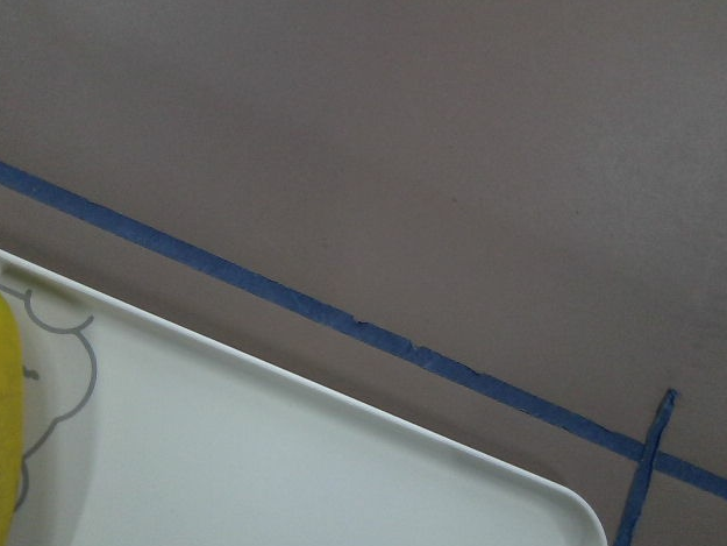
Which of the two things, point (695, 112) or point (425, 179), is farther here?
point (695, 112)

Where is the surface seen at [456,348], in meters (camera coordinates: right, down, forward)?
(0.046, 0.037, 0.267)

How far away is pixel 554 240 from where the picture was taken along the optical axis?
0.932 feet

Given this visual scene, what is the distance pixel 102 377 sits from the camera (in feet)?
0.790

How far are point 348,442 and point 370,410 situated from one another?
2.0cm

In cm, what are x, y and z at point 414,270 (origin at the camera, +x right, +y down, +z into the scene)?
(2.6, -0.1, 27.1)

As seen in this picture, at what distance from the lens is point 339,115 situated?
0.277 m

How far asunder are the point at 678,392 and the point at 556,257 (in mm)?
95

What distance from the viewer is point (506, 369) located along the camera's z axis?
27.0 cm

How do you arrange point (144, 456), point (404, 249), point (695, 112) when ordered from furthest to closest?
1. point (695, 112)
2. point (404, 249)
3. point (144, 456)

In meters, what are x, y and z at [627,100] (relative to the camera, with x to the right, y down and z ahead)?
(0.148, -0.096, 0.303)

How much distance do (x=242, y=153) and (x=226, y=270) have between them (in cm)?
5.9

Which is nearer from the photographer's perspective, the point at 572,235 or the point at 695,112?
the point at 572,235

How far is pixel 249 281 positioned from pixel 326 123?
0.089 meters

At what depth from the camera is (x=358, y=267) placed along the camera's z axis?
0.875ft

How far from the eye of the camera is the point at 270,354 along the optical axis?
0.254 metres

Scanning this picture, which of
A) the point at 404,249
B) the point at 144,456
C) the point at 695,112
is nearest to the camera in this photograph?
the point at 144,456

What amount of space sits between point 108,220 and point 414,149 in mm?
153

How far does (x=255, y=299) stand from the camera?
25.7cm

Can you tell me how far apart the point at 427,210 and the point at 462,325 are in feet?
0.200

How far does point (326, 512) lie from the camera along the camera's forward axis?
24.6cm

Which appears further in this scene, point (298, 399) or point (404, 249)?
point (404, 249)

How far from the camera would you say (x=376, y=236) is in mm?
270
